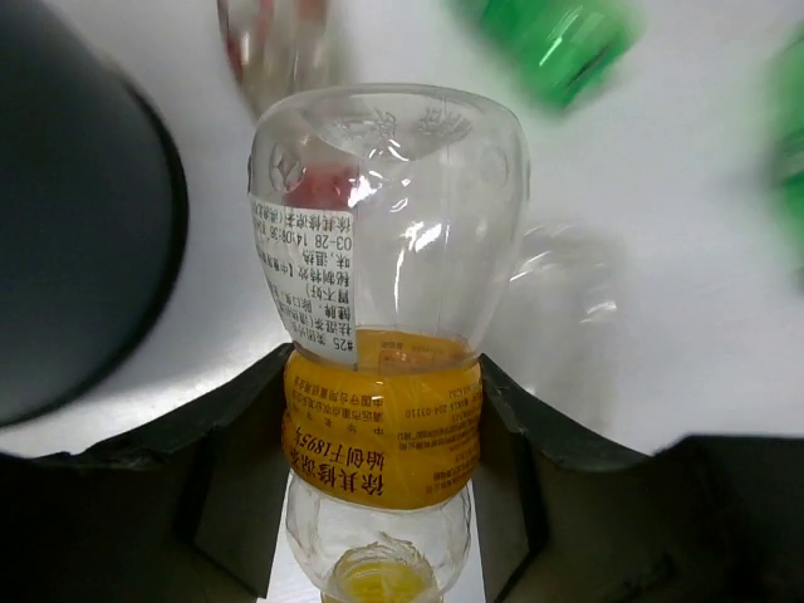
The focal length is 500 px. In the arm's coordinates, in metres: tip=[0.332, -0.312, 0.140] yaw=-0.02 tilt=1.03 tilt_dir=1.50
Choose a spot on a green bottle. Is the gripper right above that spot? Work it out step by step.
Green bottle: at (565, 43)
Going straight down, the gripper lands at: (381, 361)
Error right in the picture ≈ 0.096 m
Error up in the picture ≈ 0.166 m
Picture right, in the arm's axes = (cos(yaw), sin(yaw)) = (cos(-0.02), sin(-0.02)) = (1.000, -0.020)
Picture up, in the arm's axes = (-sin(yaw), cos(yaw)) = (0.020, 1.000)
Move = error right × picture right + error up × picture up = 0.096 × (1.000, -0.020) + 0.166 × (0.020, 1.000) = (0.099, 0.164) m
Goal = tip + move = (0.332, -0.312) + (0.099, 0.164) = (0.431, -0.148) m
Length of the move = √(0.099² + 0.164²) = 0.192 m
Lined up (within 0.02 m)? 0.192 ≥ 0.02, so no
